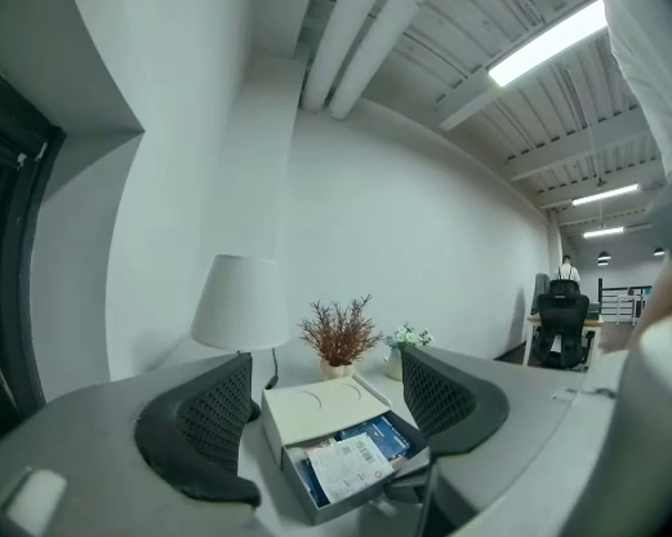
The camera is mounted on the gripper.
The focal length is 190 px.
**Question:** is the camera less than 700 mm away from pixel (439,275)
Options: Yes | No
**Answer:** No

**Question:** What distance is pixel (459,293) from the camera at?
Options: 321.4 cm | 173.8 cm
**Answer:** 173.8 cm

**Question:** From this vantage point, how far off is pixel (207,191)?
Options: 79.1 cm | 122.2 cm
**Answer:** 79.1 cm

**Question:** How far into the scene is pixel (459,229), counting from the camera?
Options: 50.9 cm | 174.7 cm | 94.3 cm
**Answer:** 174.7 cm

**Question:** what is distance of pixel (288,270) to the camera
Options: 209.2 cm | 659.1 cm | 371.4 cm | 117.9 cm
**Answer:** 117.9 cm

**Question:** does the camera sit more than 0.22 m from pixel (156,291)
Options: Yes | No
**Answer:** Yes

